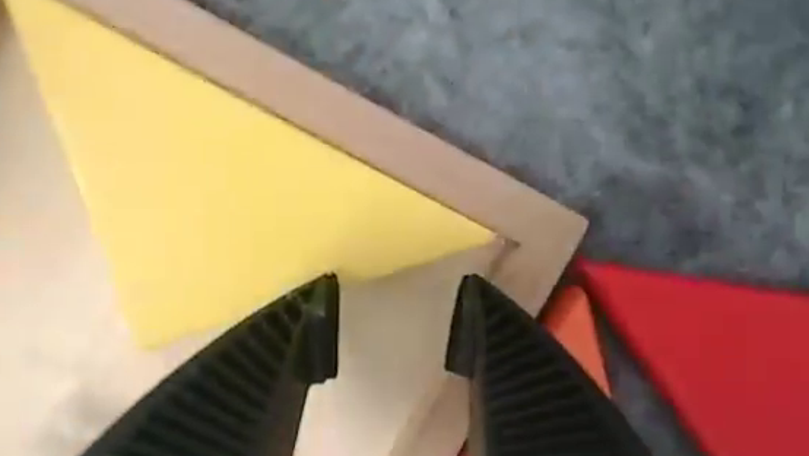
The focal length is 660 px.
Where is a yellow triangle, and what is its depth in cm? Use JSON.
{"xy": [211, 193], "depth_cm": 11.6}
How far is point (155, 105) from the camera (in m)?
0.112
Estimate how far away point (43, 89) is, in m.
0.114
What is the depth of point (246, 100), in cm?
11.4
